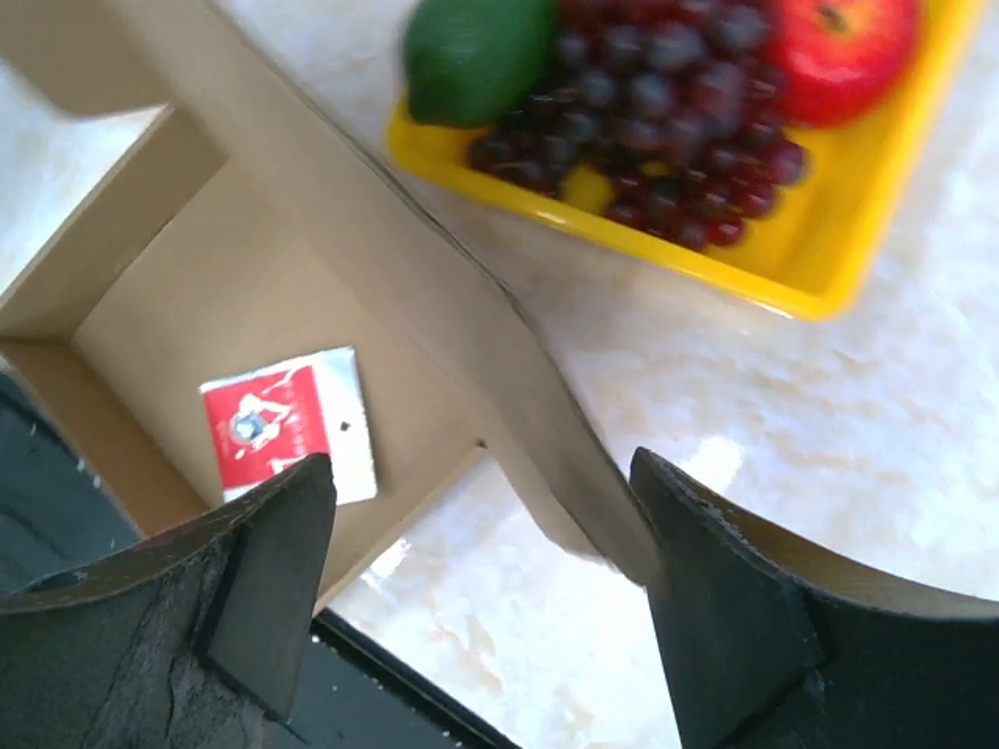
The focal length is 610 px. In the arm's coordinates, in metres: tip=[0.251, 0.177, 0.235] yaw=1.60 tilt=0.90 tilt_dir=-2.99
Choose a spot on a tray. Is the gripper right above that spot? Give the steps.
Tray: at (803, 261)
Spot straight below the gripper: (545, 420)
Error right in the image ≈ 0.141 m
Error up in the image ≈ 0.090 m
Image right, in the arm's axes = (cos(yaw), sin(yaw)) = (cos(1.60), sin(1.60)) = (-0.029, 1.000)
Image up, in the arm's axes = (-sin(yaw), cos(yaw)) = (-1.000, -0.029)
Move = error right * image right + error up * image up = 0.141 * (-0.029, 1.000) + 0.090 * (-1.000, -0.029) = (-0.094, 0.138) m
Target = tip + move = (0.251, 0.177) + (-0.094, 0.138) = (0.157, 0.315) m
Length of the move = sqrt((-0.094)^2 + 0.138^2) = 0.167 m
Lined up (within 0.02 m)? 0.167 >= 0.02, so no
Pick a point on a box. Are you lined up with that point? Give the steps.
Box: at (144, 312)
Spot straight below the gripper: (545, 420)
Error right in the image ≈ -0.269 m
Error up in the image ≈ 0.069 m
Image right, in the arm's axes = (cos(yaw), sin(yaw)) = (cos(1.60), sin(1.60)) = (-0.029, 1.000)
Image up, in the arm's axes = (-sin(yaw), cos(yaw)) = (-1.000, -0.029)
Move = error right * image right + error up * image up = -0.269 * (-0.029, 1.000) + 0.069 * (-1.000, -0.029) = (-0.061, -0.271) m
Target = tip + move = (0.251, 0.177) + (-0.061, -0.271) = (0.190, -0.094) m
Length of the move = sqrt((-0.061)^2 + (-0.271)^2) = 0.278 m
Lined up (within 0.02 m)? 0.278 >= 0.02, so no
